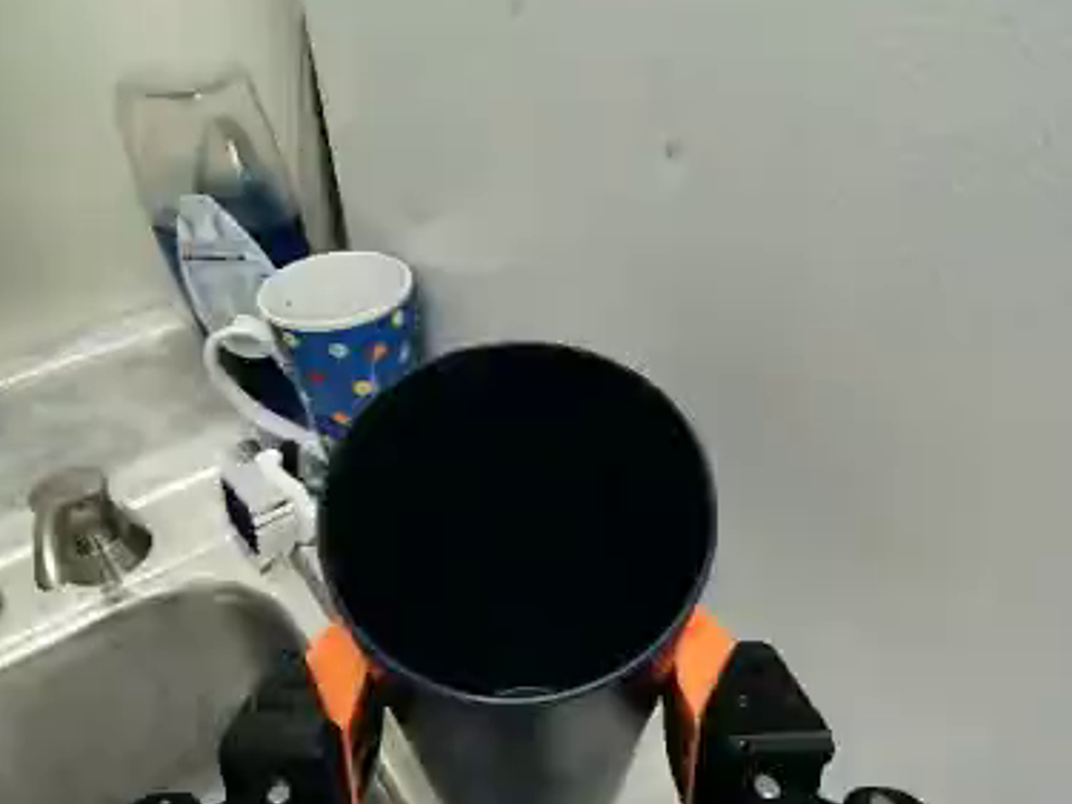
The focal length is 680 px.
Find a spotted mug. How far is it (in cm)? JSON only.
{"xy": [338, 341], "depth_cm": 36.7}
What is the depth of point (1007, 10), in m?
0.13
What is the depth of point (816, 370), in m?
0.20
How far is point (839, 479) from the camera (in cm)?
21.4
